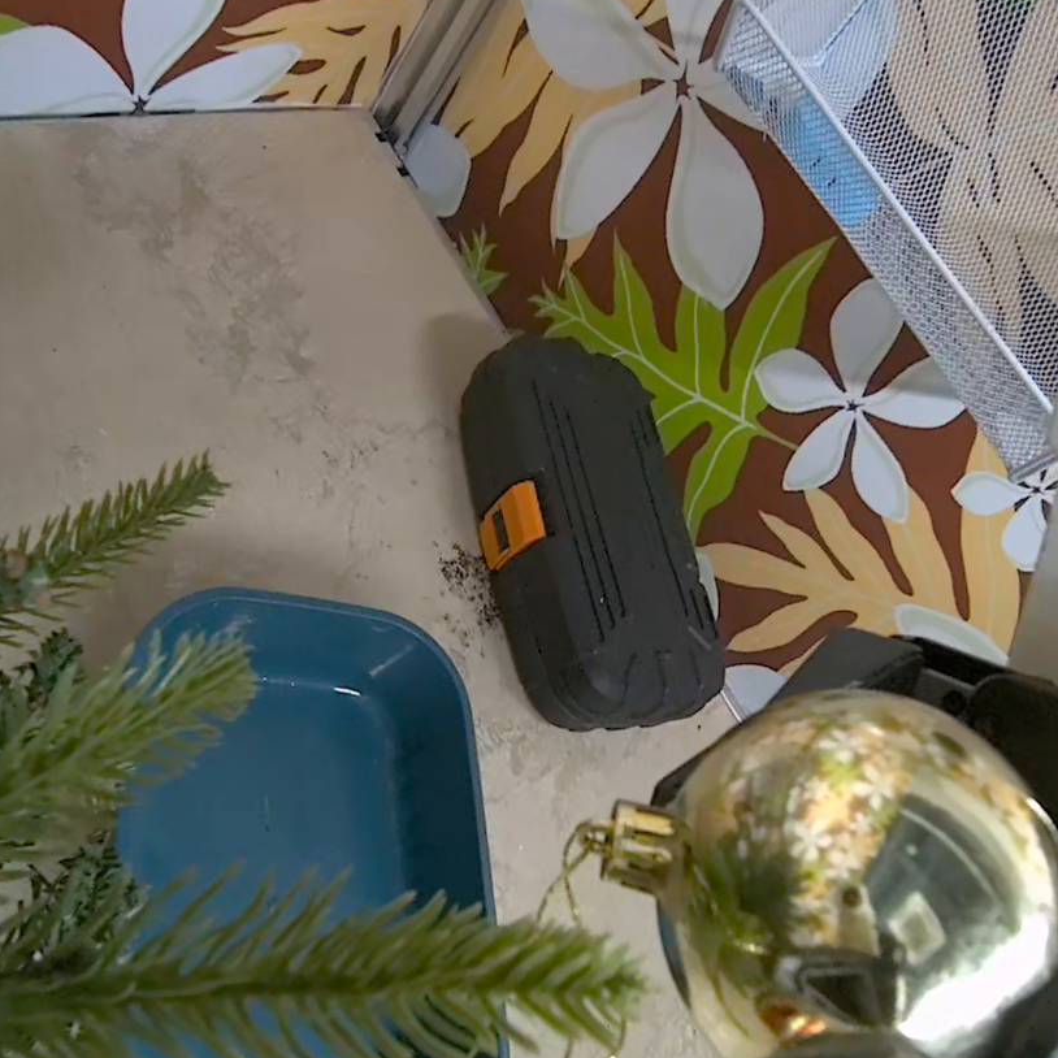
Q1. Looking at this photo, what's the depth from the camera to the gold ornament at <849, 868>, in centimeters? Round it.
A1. approx. 11 centimeters

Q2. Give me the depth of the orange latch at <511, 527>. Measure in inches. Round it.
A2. approx. 22 inches

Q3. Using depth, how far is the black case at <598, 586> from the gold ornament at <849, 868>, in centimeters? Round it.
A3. approx. 43 centimeters

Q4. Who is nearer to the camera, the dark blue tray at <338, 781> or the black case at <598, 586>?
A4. the dark blue tray

